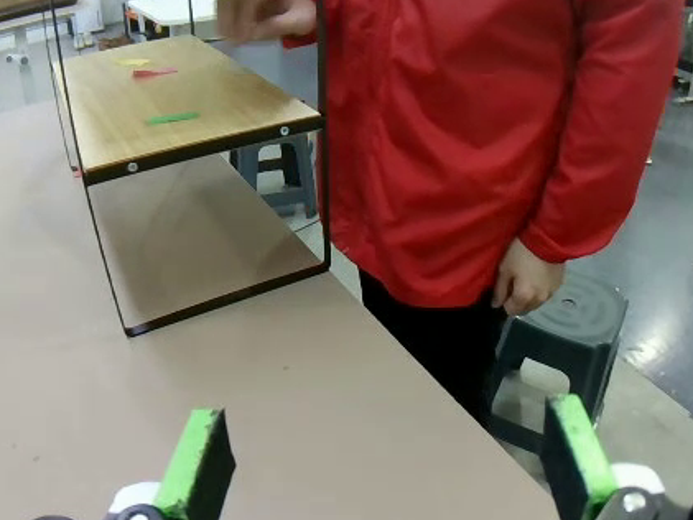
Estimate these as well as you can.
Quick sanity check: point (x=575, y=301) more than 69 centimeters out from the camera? yes
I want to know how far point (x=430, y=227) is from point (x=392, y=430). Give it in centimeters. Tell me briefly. Just about 24.1 centimeters.
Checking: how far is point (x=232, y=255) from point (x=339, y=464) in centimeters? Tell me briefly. Straight line: 28.8 centimeters.
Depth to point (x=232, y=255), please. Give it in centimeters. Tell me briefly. Looks like 61.5 centimeters.
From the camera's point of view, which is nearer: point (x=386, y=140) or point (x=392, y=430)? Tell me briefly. Going with point (x=392, y=430).
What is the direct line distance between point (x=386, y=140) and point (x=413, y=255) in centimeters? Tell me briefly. About 12.7 centimeters, straight-line.
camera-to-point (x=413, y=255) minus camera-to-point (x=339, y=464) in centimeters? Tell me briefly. 23.1 centimeters behind.
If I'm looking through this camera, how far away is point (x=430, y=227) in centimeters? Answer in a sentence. That's 59.6 centimeters.
